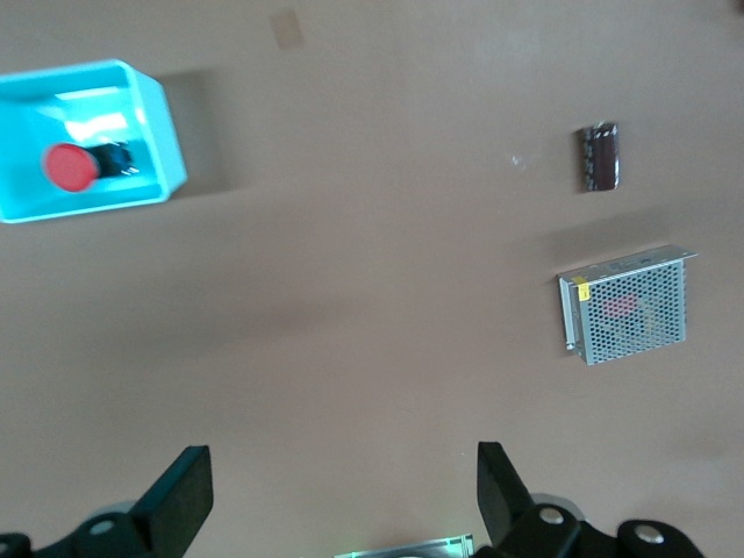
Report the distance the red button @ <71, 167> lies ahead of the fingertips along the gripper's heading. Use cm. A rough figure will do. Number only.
20
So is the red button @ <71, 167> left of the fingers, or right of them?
left
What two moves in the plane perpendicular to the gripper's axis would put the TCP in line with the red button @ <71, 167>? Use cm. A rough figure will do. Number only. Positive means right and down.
(-23, -14)
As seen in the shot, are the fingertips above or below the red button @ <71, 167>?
below
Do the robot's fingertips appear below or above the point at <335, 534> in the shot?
above
